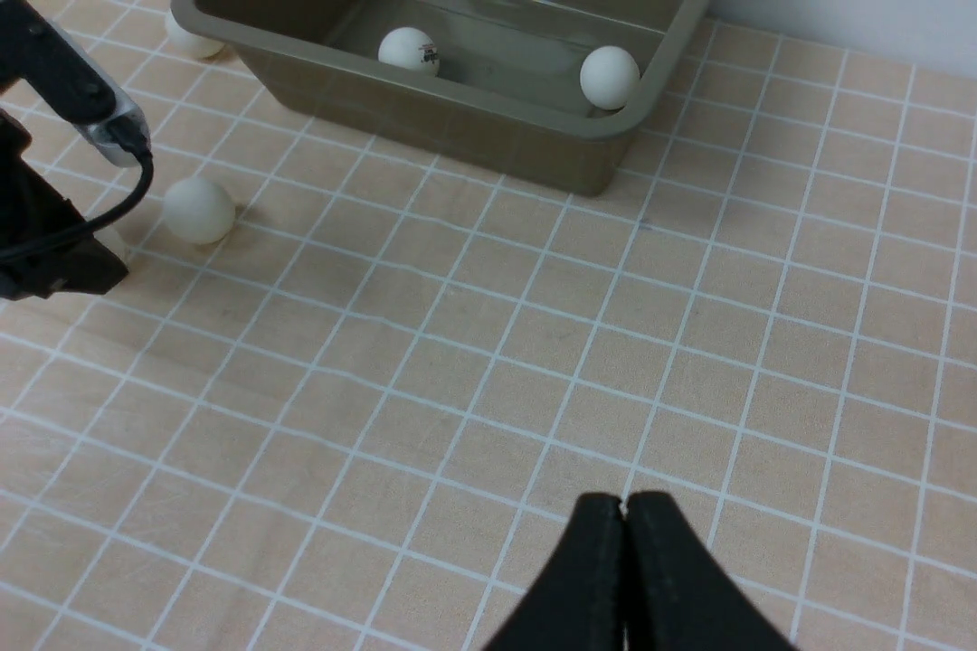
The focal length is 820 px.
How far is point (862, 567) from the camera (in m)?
0.402
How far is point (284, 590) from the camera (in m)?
0.399
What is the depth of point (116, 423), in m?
0.446
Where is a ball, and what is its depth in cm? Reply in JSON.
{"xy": [609, 73], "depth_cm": 53.9}
